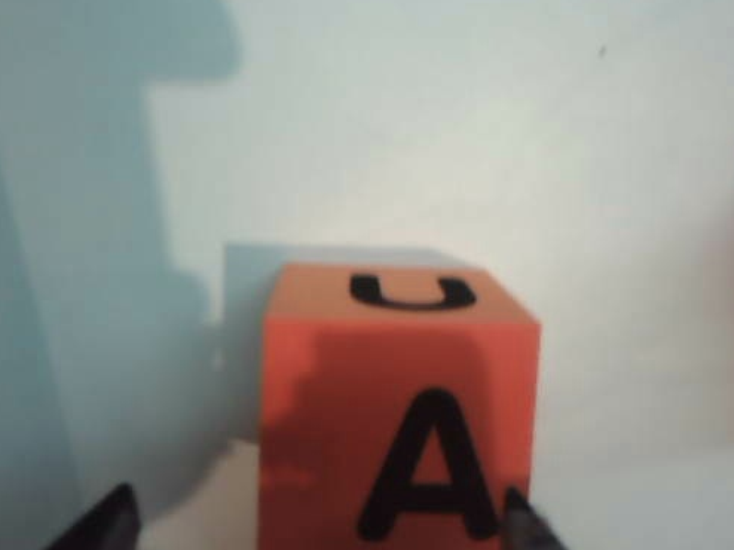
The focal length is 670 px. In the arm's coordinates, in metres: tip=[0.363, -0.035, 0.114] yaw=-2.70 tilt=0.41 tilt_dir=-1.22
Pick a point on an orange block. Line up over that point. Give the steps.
Orange block: pixel (397, 385)
Spot straight below the gripper: (326, 432)
Error right in the picture ≈ 0.013 m
Error up in the picture ≈ 0.008 m
Picture right, in the arm's axes = (cos(yaw), sin(yaw)) = (cos(-2.70), sin(-2.70)) = (-0.904, -0.427)
Picture up, in the arm's axes = (-sin(yaw), cos(yaw)) = (0.427, -0.904)
Move = error right · picture right + error up · picture up = 0.013 · (-0.904, -0.427) + 0.008 · (0.427, -0.904) = (-0.008, -0.013) m
New position = tip + move = (0.363, -0.035) + (-0.008, -0.013) = (0.355, -0.048) m
Length of the move = √((-0.008)² + (-0.013)²) = 0.015 m
Lined up before the move (within 0.02 m)? 0.015 < 0.02, so yes
